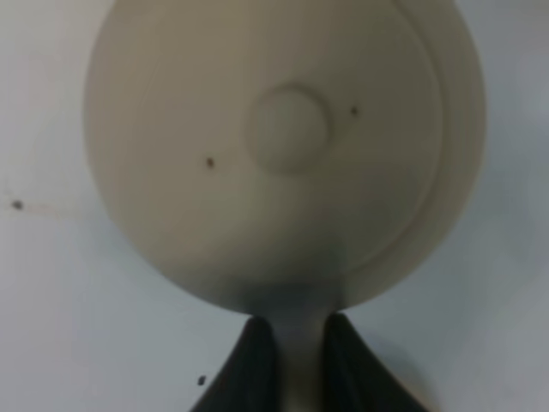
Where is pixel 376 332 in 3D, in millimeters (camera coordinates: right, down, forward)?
(45, 53, 224)

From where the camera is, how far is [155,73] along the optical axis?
160 millimetres

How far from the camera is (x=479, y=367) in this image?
245mm

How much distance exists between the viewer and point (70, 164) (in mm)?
173

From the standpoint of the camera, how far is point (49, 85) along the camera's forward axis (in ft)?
0.548

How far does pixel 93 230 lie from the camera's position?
0.591ft

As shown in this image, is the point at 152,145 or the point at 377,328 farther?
the point at 377,328

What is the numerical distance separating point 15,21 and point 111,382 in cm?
12.8

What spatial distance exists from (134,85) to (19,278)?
0.250 feet

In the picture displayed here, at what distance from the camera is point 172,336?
0.198 meters

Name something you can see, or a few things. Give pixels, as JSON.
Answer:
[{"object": "teapot", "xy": [283, 154]}]

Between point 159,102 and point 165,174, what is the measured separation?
0.023m

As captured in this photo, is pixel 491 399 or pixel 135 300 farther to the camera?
pixel 491 399

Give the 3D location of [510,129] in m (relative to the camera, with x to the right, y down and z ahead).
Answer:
(0.102, -0.034, 0.223)

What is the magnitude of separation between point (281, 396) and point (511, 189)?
0.547 feet

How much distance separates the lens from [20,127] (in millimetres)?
166

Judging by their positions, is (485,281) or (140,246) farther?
(485,281)

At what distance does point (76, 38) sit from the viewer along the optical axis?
0.167 metres
